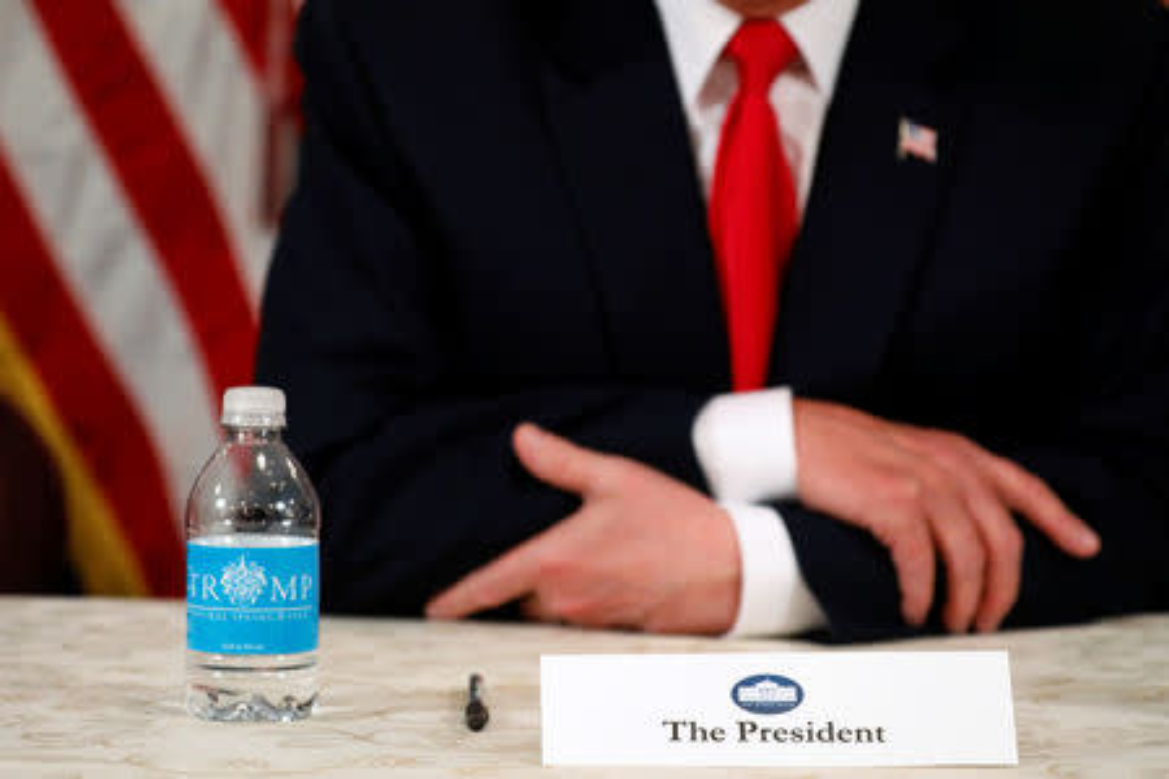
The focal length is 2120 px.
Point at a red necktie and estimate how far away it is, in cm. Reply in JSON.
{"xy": [752, 203], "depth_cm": 161.1}
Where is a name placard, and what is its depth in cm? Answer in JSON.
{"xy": [780, 710], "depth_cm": 108.6}
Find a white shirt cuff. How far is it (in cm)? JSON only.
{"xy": [770, 577], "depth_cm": 142.7}
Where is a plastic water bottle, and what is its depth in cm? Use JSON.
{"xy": [253, 572], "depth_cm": 112.0}
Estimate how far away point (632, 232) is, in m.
1.630
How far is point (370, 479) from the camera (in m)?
1.525
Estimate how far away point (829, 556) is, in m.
1.443
